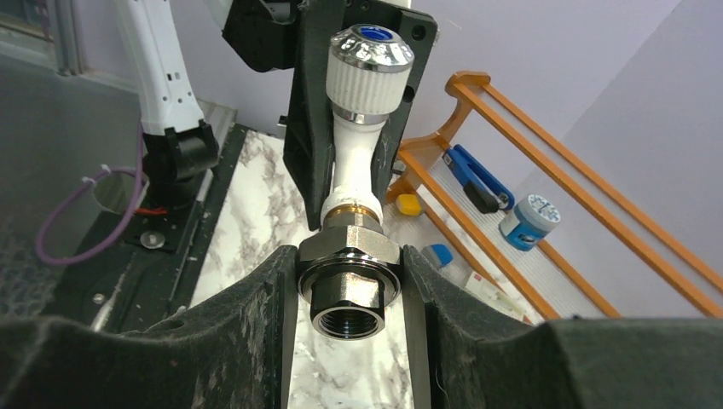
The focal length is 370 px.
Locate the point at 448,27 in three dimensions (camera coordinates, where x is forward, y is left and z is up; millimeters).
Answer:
(698, -162, 340)

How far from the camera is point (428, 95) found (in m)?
0.791

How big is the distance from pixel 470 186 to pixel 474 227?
88 millimetres

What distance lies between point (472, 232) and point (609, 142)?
1.484 ft

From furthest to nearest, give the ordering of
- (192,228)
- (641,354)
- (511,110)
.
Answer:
(511,110) > (192,228) > (641,354)

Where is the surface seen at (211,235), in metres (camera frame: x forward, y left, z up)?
(0.567, 0.233, -0.044)

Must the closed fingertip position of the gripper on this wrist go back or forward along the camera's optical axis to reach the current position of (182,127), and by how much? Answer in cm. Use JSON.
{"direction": "forward", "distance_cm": 32.3}

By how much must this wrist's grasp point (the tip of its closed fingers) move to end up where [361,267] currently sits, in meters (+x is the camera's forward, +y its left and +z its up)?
(-0.025, -0.004, -0.002)

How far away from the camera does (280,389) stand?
0.110m

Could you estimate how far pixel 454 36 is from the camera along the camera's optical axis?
2.330 ft

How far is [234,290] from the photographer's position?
3.82 inches

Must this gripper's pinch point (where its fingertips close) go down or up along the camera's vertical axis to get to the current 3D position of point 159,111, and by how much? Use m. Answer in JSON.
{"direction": "up", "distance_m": 0.136}

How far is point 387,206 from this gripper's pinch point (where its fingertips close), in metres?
0.625

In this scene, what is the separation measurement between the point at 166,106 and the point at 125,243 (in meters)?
0.198

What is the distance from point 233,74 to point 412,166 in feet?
1.362

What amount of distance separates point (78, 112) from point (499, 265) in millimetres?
731

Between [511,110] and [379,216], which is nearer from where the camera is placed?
[379,216]

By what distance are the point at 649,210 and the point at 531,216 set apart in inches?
11.82

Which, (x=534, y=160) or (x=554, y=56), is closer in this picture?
(x=534, y=160)

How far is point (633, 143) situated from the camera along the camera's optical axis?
724 millimetres

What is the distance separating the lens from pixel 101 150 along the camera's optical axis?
587 mm

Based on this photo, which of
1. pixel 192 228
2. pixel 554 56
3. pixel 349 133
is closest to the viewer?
pixel 349 133

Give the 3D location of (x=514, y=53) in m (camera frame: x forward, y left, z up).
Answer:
(0.742, -0.305, 0.310)

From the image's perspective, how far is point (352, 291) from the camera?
121 millimetres

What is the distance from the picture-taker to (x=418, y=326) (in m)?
0.100

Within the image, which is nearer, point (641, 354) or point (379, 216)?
point (641, 354)

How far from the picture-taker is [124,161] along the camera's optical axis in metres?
0.589
